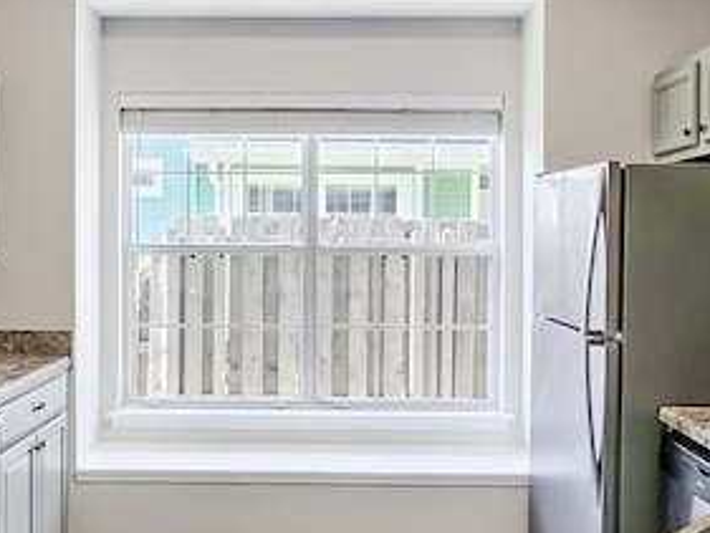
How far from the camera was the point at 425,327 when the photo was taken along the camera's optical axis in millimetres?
4228

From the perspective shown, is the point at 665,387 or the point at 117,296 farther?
the point at 117,296

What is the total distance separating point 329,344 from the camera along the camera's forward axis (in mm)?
4229

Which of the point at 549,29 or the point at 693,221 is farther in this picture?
the point at 549,29

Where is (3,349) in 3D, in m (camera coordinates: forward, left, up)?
(3.65, 1.40, -0.33)

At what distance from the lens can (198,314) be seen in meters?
4.20

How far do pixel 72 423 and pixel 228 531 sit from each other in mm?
762

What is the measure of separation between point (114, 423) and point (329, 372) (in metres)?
0.98

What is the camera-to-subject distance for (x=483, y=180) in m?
4.20

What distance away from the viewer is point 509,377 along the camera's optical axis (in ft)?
13.7

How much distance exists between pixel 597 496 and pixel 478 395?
1.41 m

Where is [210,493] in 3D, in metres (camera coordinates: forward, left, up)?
(3.72, 0.58, -0.91)

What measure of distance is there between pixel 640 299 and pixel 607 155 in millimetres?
1117

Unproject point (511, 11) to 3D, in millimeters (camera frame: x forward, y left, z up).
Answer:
(3955, -661, 1084)

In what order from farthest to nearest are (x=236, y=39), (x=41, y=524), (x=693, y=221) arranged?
(x=236, y=39), (x=41, y=524), (x=693, y=221)

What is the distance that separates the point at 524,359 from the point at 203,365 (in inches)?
56.3

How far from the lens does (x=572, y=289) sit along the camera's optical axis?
301 cm

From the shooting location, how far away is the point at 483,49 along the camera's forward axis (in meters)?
4.06

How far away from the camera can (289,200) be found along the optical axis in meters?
4.18

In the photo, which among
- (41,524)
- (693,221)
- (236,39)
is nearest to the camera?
(693,221)

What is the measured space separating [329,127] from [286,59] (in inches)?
13.9

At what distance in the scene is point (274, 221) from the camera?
4175 mm

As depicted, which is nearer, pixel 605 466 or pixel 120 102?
pixel 605 466
